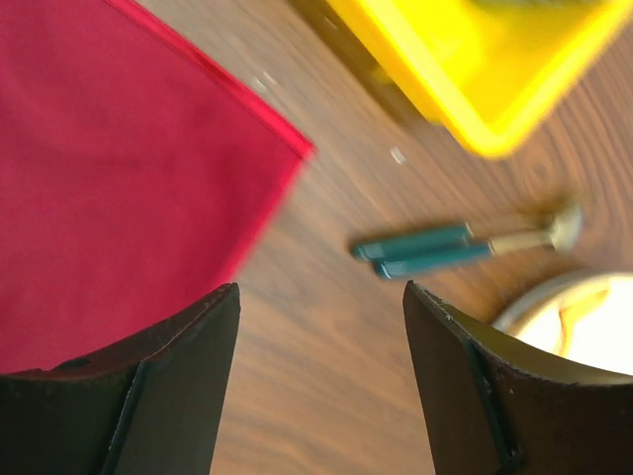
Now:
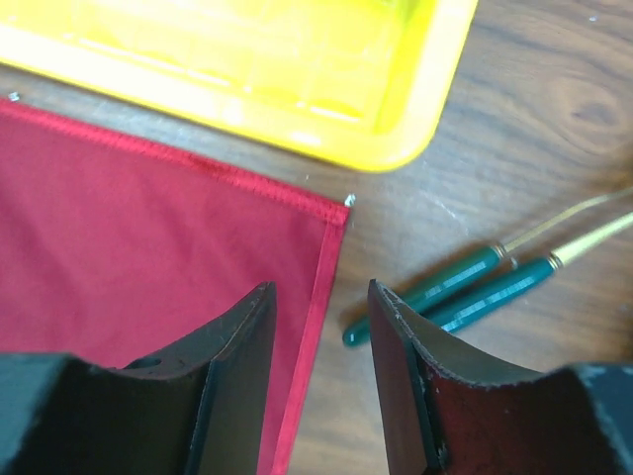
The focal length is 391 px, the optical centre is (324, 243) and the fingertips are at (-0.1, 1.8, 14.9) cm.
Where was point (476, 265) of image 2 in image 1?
[449, 235]
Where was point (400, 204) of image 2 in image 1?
[426, 176]
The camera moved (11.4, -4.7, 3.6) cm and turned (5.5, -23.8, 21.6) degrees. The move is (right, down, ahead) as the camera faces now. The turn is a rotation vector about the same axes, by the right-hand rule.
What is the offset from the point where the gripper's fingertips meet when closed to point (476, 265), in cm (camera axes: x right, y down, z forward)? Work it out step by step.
In image 1: (449, 235)
Lens distortion: small
With the camera's turn undone = (449, 235) rotated by (-5.5, 23.8, -21.6) degrees = (656, 182)
Shift in x = 656 − 476 = 180 px
Pixels from centre = 656 − 324 = 332 px
Depth = (focal length × move right − pixels from centre × move ahead) ÷ shift = (391 × 11.4 − 332 × 3.6) ÷ 180 = (4457.4 − 1195.2) ÷ 180 = 3262.2 ÷ 180 = 18.1 cm
Right of the camera = (x − centre x) × depth ÷ focal length = (476 − 324) × 18.1 ÷ 391 = 7.0 cm
Down from the camera = (y − centre y) × depth ÷ focal length = (265 − 243) × 18.1 ÷ 391 = 1.0 cm
From the fingertips = (right, down, depth) − fingertips = (7.0, 1.0, 18.1) − (-0.1, 1.8, 14.9) = (7.1, -0.8, 3.2) cm
Between the fingers? no
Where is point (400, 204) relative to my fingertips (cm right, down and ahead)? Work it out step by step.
In image 1: (426, 176)
Lens distortion: small
With the camera's turn undone = (426, 176) rotated by (-5.5, 23.8, -21.6) degrees = (591, 131)
Shift in x = 591 − 400 = 191 px
Pixels from centre = 591 − 324 = 267 px
Depth = (focal length × move right − pixels from centre × move ahead) ÷ shift = (391 × 11.4 − 267 × 3.6) ÷ 191 = (4457.4 − 961.2) ÷ 191 = 3496.2 ÷ 191 = 18.3 cm
Right of the camera = (x − centre x) × depth ÷ focal length = (400 − 324) × 18.3 ÷ 391 = 3.6 cm
Down from the camera = (y − centre y) × depth ÷ focal length = (204 − 243) × 18.3 ÷ 391 = -1.8 cm
From the fingertips = (right, down, depth) − fingertips = (3.6, -1.8, 18.3) − (-0.1, 1.8, 14.9) = (3.7, -3.6, 3.4) cm
Between the fingers? no
